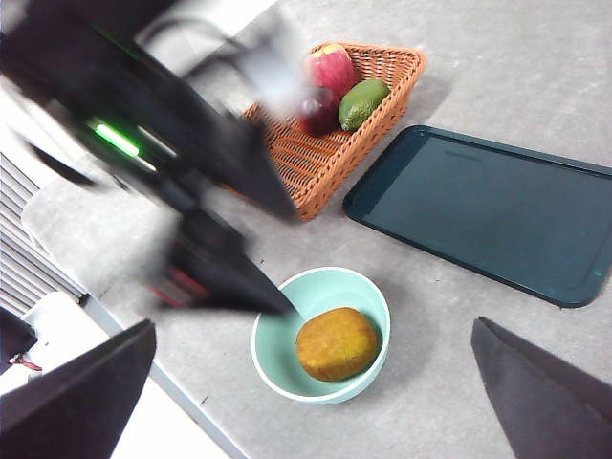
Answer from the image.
Prompt: Distance of the flat dark plate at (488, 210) from the gripper fingertips?
A) 0.222 meters
B) 0.371 meters
Response: B) 0.371 meters

Prompt: What is the yellowish fruit's position relative to the fingertips, in the tool frame?
A) right: 0.019 meters / up: 0.147 meters / forward: 0.195 meters
B) right: 0.019 meters / down: 0.147 meters / forward: 0.195 meters
Response: B) right: 0.019 meters / down: 0.147 meters / forward: 0.195 meters

Prompt: How far ahead of the fingertips, along the gripper's axis, is the bowl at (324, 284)?
A) 0.077 meters
B) 0.266 meters
C) 0.042 meters
D) 0.144 meters
Response: B) 0.266 meters

Prompt: How far sideways must you move the gripper to be aligned with the bowl (m)?
Response: right: 0.010 meters

